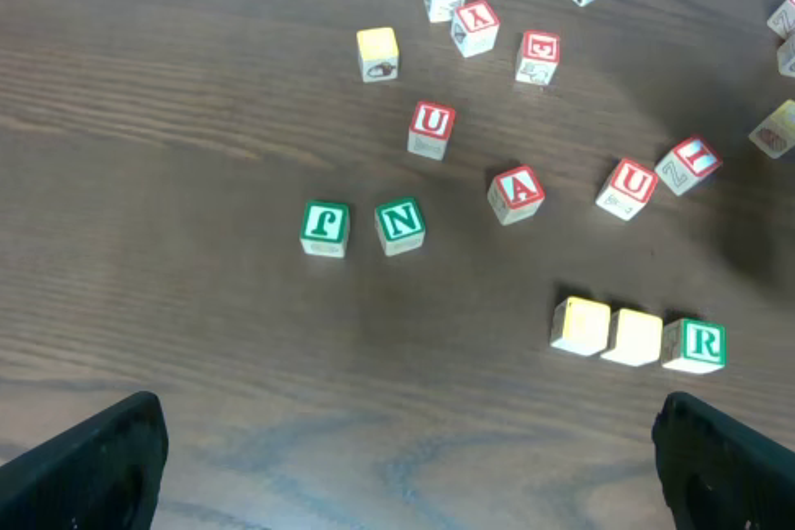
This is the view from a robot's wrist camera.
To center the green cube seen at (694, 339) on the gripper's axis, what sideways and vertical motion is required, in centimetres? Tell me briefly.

Move 19.5 cm to the right and 14.7 cm down.

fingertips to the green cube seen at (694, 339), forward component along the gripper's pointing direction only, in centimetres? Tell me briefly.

Approx. 21.9 cm.

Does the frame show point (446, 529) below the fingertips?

Yes.

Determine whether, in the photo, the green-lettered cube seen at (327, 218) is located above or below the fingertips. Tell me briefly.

The green-lettered cube seen at (327, 218) appears above the fingertips in the photo.

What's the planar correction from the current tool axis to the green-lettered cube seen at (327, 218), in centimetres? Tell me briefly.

Move 5.5 cm to the left and 8.2 cm down.

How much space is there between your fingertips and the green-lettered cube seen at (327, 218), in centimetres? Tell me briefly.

My estimate: 28.9 cm.

